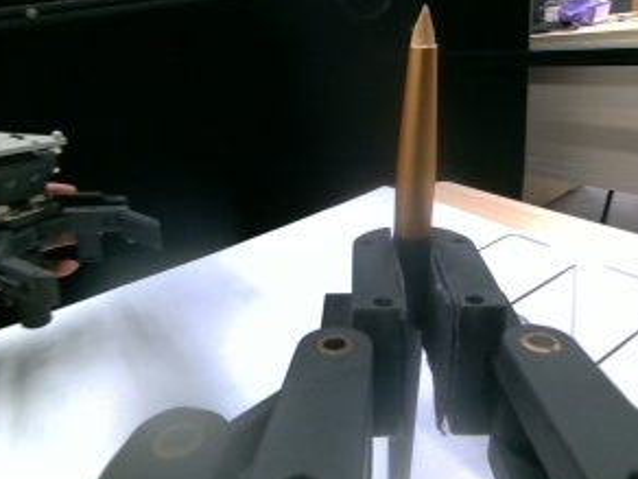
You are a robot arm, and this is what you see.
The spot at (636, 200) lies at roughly 182.1 cm from the camera.
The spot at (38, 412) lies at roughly 37.8 cm from the camera.
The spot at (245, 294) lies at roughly 47.4 cm from the camera.
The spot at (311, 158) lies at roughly 138.4 cm from the camera.
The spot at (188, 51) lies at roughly 116.3 cm from the camera.
